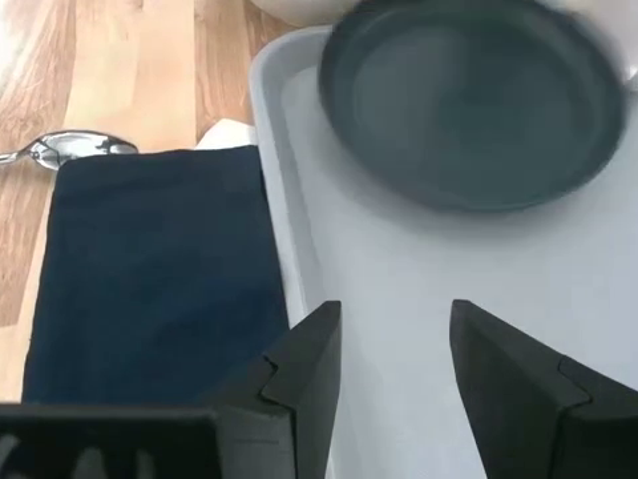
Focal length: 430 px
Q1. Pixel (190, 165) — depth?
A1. Approximately 26.4 centimeters.

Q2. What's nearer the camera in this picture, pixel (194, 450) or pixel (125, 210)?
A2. Pixel (194, 450) sits closer.

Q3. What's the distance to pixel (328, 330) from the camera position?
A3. Looks like 8.7 centimeters.

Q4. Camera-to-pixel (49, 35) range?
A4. Maybe 37.1 centimeters.

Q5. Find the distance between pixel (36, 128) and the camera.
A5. Roughly 30.7 centimeters.

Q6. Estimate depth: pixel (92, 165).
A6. 26.1 centimeters or so.

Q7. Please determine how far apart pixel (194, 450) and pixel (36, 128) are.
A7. That's roughly 33.6 centimeters.

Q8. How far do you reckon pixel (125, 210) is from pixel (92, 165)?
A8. The distance is about 3.9 centimeters.

